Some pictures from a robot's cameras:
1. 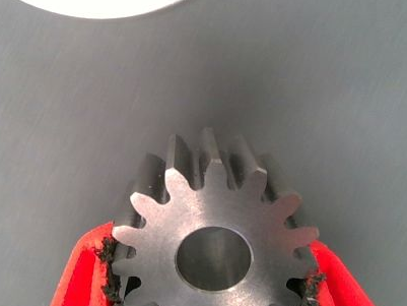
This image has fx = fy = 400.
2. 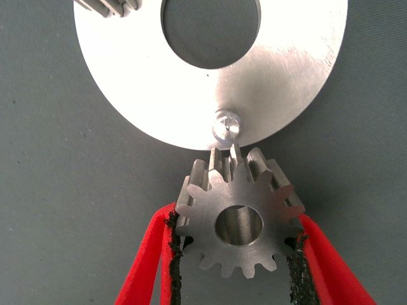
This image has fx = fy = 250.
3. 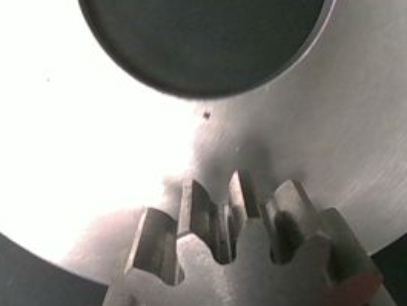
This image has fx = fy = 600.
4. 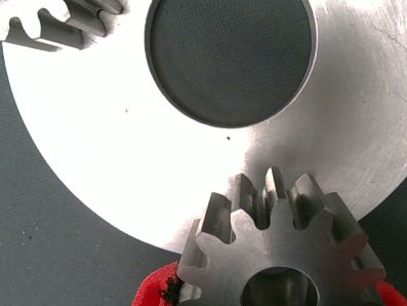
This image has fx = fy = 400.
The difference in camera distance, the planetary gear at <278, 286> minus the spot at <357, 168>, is -33 mm.
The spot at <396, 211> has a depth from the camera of 125 mm.
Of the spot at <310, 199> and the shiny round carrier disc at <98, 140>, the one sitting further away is the shiny round carrier disc at <98, 140>.
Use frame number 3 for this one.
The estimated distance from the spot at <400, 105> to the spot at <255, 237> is 55 mm.
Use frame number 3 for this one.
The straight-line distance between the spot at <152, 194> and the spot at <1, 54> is 40 mm.
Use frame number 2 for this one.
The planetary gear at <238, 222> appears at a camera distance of 88 mm.
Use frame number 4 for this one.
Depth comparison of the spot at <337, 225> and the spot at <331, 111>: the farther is the spot at <331, 111>.
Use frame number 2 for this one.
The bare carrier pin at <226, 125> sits 127 mm from the camera.
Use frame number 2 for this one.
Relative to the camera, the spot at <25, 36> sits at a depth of 129 mm.
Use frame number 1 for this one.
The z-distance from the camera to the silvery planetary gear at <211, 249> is 84 mm.
